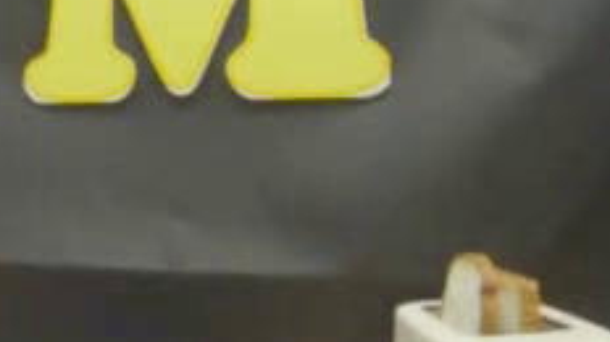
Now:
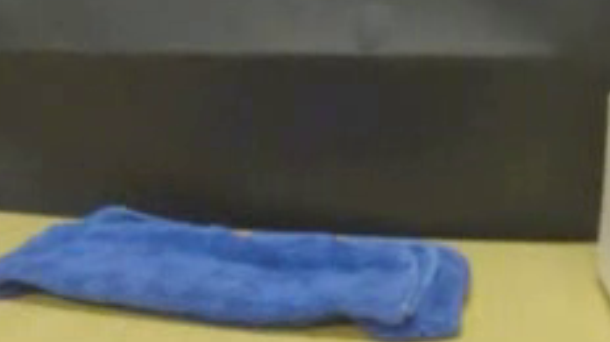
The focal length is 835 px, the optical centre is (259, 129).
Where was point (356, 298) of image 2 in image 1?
out of view
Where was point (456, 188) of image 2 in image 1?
out of view
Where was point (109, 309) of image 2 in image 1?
out of view
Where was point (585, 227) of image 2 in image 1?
out of view
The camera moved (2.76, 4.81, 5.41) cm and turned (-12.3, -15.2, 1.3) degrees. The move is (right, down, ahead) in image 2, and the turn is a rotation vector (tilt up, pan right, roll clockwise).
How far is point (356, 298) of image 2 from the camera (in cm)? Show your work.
In image 1: out of view, so can't triangulate
Estimated depth ≈ 53.8 cm
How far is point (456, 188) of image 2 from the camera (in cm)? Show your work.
In image 1: out of view, so can't triangulate
Estimated depth ≈ 70.3 cm
